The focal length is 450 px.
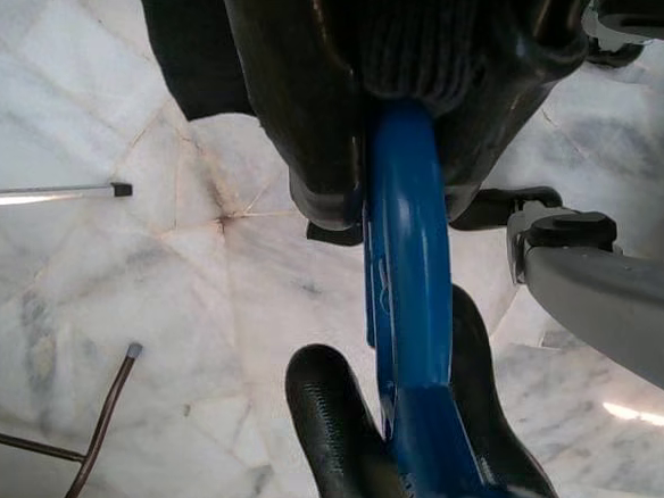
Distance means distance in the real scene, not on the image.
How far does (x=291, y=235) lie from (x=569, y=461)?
73.9 cm

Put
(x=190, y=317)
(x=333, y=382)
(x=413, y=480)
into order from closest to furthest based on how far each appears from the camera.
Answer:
(x=413, y=480) < (x=333, y=382) < (x=190, y=317)

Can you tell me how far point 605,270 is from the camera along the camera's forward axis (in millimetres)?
338

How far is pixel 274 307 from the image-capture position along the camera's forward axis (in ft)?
2.96

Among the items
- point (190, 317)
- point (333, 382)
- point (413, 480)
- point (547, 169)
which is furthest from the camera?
point (190, 317)

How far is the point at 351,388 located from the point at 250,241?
2.547 ft

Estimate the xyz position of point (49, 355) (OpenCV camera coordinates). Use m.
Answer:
(-0.619, 0.234, 0.998)

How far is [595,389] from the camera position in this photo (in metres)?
0.86

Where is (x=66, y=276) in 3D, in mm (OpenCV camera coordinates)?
(-544, 58, 940)

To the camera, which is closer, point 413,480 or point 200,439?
point 413,480

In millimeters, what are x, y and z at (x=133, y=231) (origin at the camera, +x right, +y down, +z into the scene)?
(-385, -34, 893)

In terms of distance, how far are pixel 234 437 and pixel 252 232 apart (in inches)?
18.78

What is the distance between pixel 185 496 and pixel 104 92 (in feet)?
2.97

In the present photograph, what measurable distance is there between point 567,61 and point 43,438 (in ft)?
4.31

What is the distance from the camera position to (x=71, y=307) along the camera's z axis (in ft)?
3.15

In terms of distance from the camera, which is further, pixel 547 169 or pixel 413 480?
pixel 547 169

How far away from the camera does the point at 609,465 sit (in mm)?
906

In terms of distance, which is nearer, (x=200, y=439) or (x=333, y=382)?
(x=333, y=382)

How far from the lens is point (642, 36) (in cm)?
45.7

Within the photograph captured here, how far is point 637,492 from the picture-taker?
0.92 m

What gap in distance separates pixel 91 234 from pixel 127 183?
13.6 centimetres

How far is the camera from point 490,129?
0.218 feet

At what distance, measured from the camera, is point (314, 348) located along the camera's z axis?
0.12 metres
